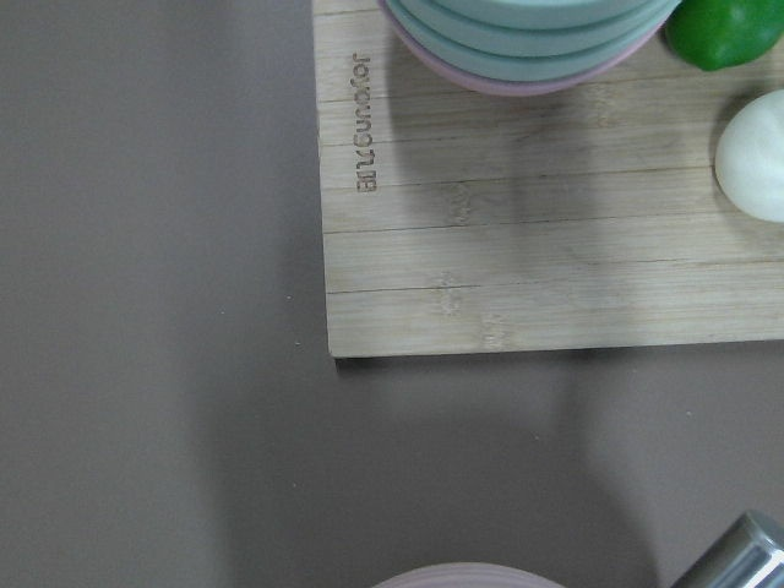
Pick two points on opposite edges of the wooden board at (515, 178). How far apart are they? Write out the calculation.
True span ≈ 19.4 cm
Endpoints: (321, 178), (712, 178)
Span in the image = 712 - 321 = 391 px
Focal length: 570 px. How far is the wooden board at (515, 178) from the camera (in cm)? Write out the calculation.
Distance = focal length · true span / span in the image = 570 · 19.4 / 391 = 28.3 cm
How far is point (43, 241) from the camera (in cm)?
31.8
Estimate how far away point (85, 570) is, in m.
0.321
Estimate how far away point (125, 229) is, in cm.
31.4
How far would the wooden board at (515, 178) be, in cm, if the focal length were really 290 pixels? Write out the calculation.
Distance = focal length · true span / span in the image = 290 · 19.4 / 391 = 14.4 cm
